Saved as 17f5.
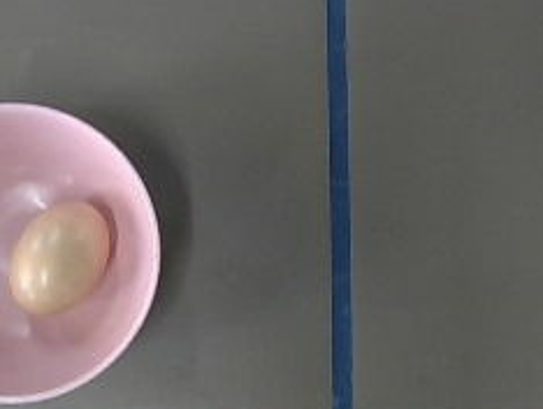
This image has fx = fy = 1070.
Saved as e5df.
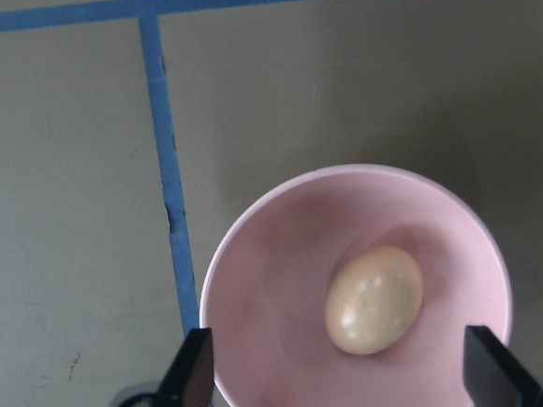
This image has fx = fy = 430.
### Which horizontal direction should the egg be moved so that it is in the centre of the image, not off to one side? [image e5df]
left

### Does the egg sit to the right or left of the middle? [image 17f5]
left

